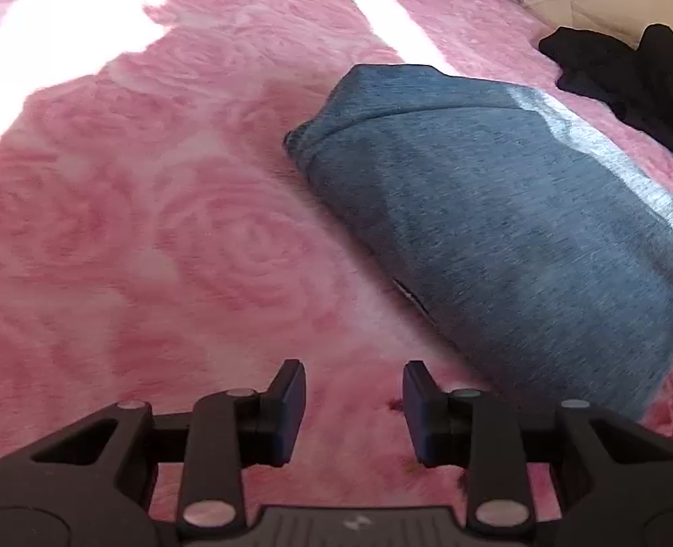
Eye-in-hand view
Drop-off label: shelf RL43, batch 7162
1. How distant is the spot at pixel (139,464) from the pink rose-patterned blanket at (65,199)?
19.8 centimeters
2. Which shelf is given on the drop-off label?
Shelf RL43
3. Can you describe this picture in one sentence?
A black gripper is held over a pink rose-patterned fabric with a piece of blue cloth lying on it and some black cloth in the top right corner.
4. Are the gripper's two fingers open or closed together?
The gripper's fingers are open, with a gap between them.
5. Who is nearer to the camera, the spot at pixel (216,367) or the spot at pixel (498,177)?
The spot at pixel (216,367)
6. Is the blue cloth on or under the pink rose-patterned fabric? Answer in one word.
On
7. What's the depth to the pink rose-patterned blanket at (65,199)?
23.1 centimeters
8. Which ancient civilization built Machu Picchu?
Machu Picchu was built by the Inca.
